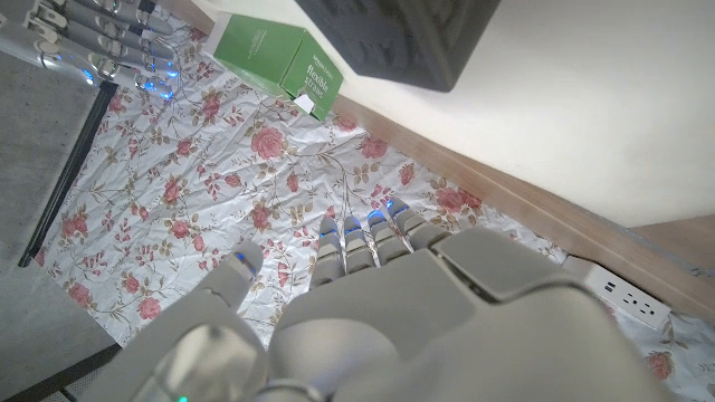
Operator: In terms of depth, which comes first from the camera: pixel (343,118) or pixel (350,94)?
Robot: Pixel (350,94).
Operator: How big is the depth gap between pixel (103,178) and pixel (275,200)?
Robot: 151 mm.
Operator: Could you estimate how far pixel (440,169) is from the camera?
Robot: 504 mm.
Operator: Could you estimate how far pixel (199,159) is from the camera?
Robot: 685 mm.
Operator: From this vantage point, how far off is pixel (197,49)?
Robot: 718 mm.
